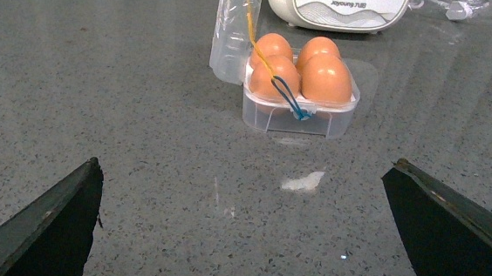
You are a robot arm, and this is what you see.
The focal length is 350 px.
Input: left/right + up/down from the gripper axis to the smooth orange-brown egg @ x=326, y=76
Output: It's 8.5 cm right and 5.7 cm down.
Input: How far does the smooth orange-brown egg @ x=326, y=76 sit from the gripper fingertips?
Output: It measures 20.5 cm.
